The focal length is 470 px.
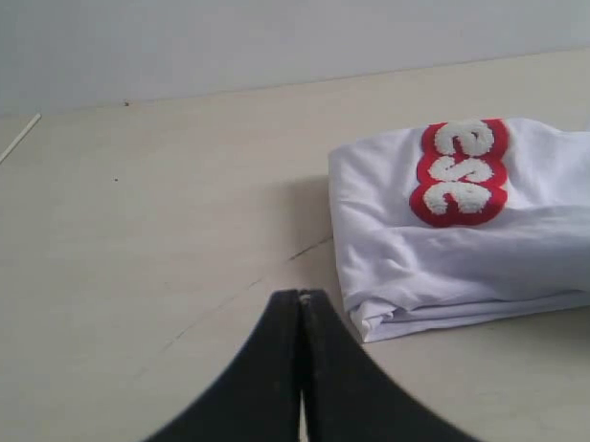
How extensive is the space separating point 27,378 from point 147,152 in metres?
0.30

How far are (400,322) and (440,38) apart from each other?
0.47 meters

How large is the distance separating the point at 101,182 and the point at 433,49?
0.47 metres

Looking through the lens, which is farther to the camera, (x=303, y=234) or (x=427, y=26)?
(x=427, y=26)

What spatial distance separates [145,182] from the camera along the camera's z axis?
507 mm

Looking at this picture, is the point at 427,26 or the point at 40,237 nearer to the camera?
the point at 40,237

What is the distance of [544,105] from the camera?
21.28 inches

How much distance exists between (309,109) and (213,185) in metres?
0.19

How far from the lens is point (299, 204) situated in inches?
17.51

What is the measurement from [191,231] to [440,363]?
9.46 inches

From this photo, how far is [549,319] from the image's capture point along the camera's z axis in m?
0.32

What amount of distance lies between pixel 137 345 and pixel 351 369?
289 millimetres

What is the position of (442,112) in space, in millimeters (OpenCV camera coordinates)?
(176, -129, 558)

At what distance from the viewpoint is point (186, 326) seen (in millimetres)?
345

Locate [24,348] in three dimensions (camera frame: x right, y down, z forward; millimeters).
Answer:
(-194, 92, 346)

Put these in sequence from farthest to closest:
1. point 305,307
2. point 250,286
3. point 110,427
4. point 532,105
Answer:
point 532,105 → point 250,286 → point 110,427 → point 305,307

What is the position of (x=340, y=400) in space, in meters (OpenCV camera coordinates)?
(0.007, 0.026, 0.071)

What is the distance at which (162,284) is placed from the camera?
38.1cm

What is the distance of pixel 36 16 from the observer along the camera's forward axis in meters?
0.59

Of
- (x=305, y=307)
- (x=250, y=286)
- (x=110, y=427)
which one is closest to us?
(x=305, y=307)

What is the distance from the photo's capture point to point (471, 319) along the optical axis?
32.2cm

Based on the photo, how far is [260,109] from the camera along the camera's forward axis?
62.3 centimetres

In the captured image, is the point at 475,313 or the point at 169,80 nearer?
the point at 475,313
